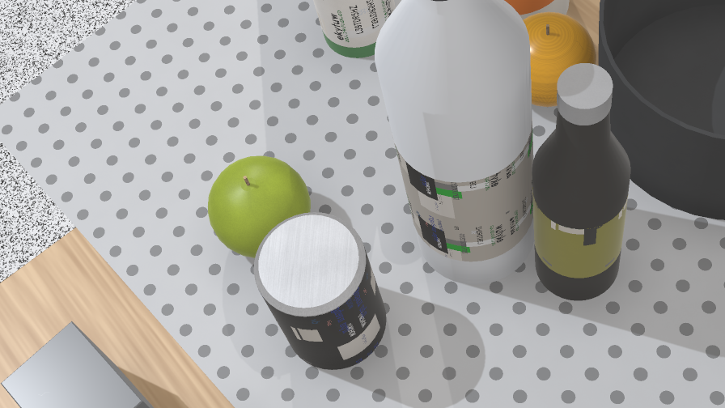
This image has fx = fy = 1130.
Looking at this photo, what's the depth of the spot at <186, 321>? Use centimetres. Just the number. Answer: 84.1
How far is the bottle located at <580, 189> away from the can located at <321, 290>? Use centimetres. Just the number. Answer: 17.4
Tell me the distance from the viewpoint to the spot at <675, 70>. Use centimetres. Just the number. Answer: 87.4
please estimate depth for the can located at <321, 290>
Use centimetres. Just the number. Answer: 71.5
